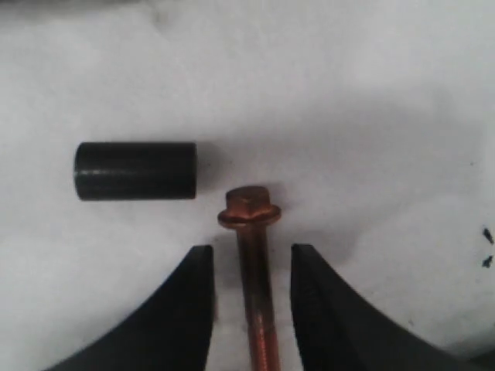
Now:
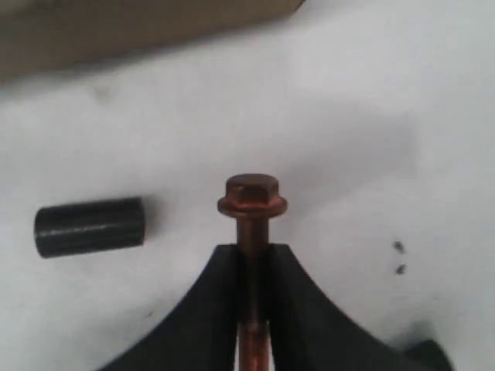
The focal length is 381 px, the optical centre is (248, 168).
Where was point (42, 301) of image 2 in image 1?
[75, 248]
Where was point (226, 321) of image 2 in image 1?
on the gripper
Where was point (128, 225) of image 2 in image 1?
[179, 174]
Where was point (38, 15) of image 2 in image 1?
out of view
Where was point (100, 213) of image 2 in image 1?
[149, 157]
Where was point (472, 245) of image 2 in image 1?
out of view
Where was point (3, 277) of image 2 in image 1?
[35, 217]
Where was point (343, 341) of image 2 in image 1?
on the gripper
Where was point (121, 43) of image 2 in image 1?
out of view
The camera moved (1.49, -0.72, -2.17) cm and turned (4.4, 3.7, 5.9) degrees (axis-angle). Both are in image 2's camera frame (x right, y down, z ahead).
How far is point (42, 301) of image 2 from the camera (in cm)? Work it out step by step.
Match in image 1: (75, 248)
Lens distortion: small
Corrected for the turn = (75, 248) rotated by (-4.4, -3.7, -5.9) degrees = (52, 302)
Shift in x = 52 − 42 = 10 px
Pixels from centre = 52 − 248 = -196 px
Depth = (focal length × move right − pixels from centre × move ahead) ÷ shift = (381 × 1.49 − (-196) × (-2.17)) ÷ 10 = (567.69 − 425.32) ÷ 10 = 142.37 ÷ 10 = 14.2 cm
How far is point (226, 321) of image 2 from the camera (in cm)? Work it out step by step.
Match in image 1: it moves with the camera, so can't triangulate
Depth by eye ≈ 7.9 cm
